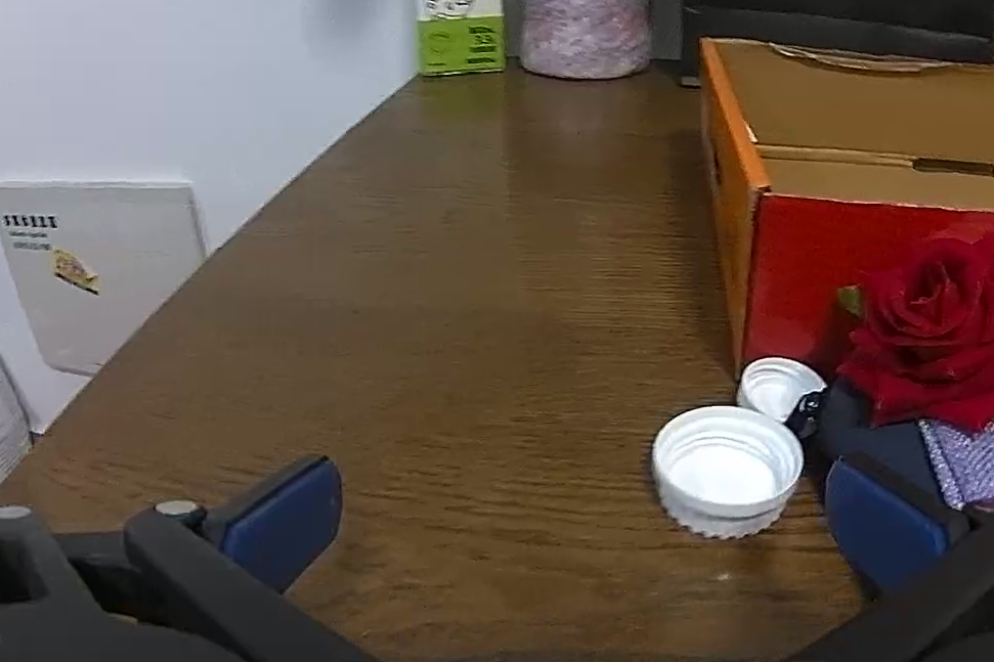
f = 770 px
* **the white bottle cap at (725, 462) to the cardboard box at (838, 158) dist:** 28.8 cm
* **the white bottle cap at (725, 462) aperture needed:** 4.1 cm
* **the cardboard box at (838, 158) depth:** 43.9 cm
